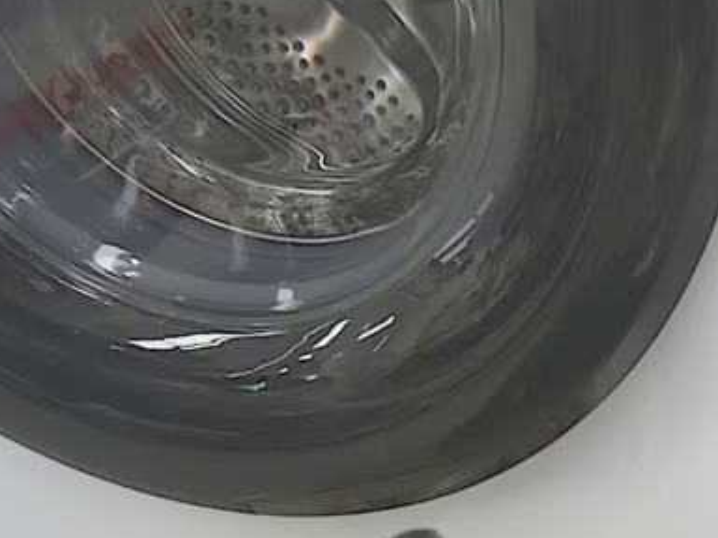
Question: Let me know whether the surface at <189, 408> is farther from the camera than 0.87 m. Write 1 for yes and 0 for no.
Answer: 0

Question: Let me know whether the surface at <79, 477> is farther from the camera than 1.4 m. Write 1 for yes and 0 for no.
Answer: 0

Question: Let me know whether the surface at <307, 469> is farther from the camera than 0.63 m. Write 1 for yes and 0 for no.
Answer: 0

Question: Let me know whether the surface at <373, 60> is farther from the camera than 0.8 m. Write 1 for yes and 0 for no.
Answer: 0

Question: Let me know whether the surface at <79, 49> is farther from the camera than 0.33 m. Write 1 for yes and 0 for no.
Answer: 1

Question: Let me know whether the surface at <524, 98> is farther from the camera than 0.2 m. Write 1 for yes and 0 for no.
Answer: 1

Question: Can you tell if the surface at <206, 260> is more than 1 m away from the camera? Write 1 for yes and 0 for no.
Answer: 0

